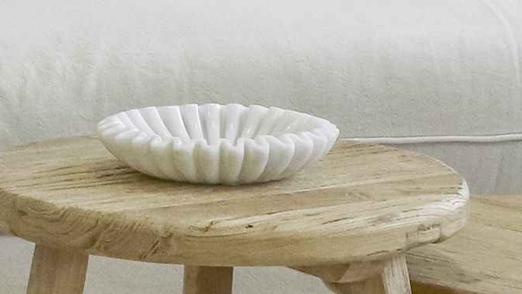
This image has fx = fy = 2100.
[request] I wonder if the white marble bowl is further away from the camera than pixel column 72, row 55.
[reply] no
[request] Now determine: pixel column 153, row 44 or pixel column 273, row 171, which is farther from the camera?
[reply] pixel column 153, row 44
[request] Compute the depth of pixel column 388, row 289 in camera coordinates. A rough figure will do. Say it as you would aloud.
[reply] two hundred three centimetres
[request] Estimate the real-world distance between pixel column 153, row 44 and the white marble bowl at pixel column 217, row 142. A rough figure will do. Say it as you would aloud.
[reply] sixty-three centimetres
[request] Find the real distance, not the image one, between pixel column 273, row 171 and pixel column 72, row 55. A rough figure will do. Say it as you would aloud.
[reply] sixty-four centimetres
